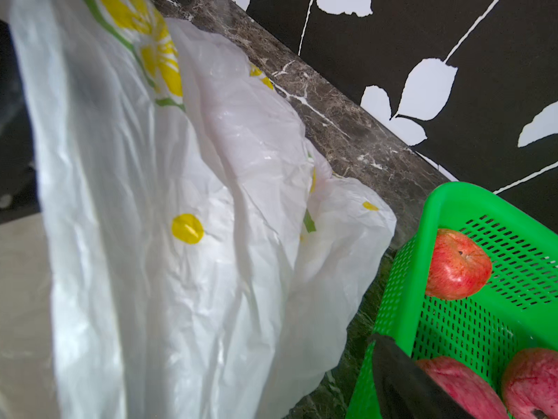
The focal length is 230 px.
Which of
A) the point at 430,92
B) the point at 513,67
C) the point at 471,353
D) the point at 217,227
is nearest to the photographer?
the point at 217,227

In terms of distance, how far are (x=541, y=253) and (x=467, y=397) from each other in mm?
186

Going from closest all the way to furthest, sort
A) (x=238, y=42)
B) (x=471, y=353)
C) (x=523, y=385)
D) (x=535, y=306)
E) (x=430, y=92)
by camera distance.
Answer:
(x=523, y=385) < (x=471, y=353) < (x=535, y=306) < (x=430, y=92) < (x=238, y=42)

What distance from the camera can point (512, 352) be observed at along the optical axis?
0.29 m

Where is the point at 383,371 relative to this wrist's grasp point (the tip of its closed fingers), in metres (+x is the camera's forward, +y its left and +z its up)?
(-0.009, -0.037, -0.001)

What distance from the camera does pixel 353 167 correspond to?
0.37m

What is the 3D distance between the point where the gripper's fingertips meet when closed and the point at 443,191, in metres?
0.24

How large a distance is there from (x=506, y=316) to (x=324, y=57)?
48.0cm

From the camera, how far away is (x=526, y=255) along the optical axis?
27.3 cm

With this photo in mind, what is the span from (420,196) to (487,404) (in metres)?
0.26

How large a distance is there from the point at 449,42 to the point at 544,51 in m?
0.10

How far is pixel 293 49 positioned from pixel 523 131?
409 mm

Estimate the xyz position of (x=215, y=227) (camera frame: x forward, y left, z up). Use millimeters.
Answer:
(104, 29, -8)

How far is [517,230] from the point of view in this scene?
10.42 inches

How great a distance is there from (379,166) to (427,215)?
0.568 ft

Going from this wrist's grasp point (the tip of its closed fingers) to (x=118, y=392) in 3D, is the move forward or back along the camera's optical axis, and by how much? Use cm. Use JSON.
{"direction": "back", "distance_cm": 2.9}

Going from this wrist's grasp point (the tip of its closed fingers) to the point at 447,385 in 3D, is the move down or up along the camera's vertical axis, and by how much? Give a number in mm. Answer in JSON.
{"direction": "down", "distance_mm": 75}

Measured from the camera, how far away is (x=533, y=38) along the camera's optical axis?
310mm

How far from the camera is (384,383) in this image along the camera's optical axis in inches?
3.26

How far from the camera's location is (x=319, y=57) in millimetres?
479

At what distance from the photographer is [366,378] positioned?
0.682 ft

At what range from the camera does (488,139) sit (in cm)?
39.0

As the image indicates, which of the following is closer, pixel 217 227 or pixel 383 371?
pixel 383 371

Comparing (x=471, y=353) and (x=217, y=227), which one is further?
(x=471, y=353)

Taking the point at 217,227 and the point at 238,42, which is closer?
the point at 217,227

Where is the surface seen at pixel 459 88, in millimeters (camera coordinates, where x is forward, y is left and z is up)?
(378, -273, 171)

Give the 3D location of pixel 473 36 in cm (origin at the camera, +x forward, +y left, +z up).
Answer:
(34.0, -26.3, 21.8)
